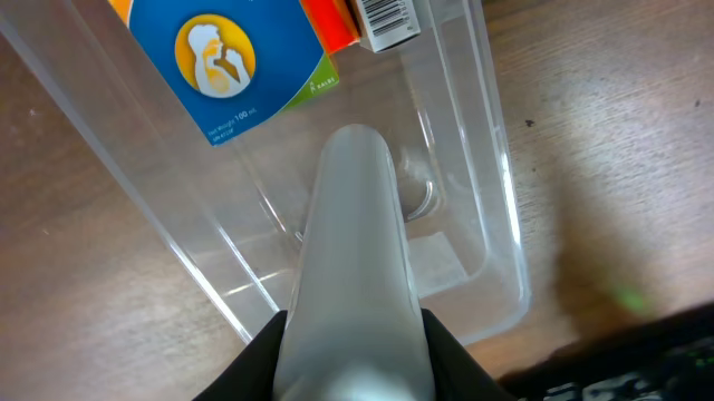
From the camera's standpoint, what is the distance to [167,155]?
22.3 cm

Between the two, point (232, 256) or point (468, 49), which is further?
point (232, 256)

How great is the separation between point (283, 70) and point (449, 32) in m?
0.121

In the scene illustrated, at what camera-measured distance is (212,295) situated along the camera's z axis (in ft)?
0.880

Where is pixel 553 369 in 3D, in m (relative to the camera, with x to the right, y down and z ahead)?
(0.194, 0.166, 0.356)

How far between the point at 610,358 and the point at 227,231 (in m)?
0.372

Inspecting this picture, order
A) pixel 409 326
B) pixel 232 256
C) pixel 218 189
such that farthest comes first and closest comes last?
pixel 232 256 → pixel 218 189 → pixel 409 326

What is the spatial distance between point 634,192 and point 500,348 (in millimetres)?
175

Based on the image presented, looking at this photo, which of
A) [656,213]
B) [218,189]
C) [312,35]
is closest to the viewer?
[312,35]

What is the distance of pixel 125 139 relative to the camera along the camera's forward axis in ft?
0.711

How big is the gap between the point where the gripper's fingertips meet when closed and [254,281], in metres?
0.196

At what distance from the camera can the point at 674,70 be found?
23.0 centimetres

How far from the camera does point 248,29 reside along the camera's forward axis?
0.123 meters

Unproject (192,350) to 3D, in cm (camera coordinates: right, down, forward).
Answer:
(-13.8, 12.4, 30.0)

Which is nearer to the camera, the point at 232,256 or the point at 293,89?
the point at 293,89

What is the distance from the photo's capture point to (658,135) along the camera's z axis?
0.250 metres

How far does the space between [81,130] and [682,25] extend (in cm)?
36.6

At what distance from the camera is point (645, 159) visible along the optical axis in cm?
25.8

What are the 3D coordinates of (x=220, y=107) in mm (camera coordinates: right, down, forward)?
(-51, -35, 133)

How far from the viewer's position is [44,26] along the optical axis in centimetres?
18.7

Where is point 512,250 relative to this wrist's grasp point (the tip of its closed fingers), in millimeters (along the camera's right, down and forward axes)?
(73, -11, 73)

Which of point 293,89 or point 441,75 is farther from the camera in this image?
point 441,75

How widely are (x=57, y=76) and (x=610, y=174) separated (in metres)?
0.359

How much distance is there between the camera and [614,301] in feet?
1.058

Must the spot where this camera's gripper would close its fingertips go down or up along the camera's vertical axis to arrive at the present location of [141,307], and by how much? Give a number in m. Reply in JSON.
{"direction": "down", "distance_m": 0.048}

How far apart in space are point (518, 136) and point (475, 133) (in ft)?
0.099

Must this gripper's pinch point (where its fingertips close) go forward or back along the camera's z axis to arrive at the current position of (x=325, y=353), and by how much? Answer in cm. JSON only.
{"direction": "back", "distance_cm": 3.0}
